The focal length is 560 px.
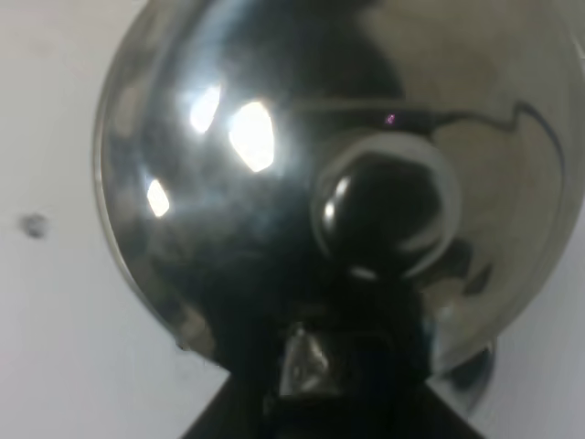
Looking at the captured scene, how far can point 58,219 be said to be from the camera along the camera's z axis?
0.235m

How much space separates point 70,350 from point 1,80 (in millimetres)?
115

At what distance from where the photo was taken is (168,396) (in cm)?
24.9

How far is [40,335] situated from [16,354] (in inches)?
0.45

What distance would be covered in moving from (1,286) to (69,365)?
1.67 inches

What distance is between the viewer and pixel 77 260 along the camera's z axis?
0.237 meters

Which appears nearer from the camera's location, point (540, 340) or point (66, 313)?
point (66, 313)

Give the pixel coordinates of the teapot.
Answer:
[319, 183]

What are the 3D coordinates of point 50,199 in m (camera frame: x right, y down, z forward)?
(-0.102, -0.009, 0.235)

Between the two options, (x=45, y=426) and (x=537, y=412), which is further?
(x=537, y=412)

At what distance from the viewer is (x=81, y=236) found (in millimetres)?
238

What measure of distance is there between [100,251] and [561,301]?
0.245 metres

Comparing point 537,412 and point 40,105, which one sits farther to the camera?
point 537,412

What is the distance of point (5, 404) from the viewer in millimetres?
229

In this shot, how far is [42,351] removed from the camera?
23.3 cm

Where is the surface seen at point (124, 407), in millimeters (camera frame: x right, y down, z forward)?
(-74, 81, 243)

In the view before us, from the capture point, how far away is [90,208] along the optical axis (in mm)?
239

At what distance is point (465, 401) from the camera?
294 mm
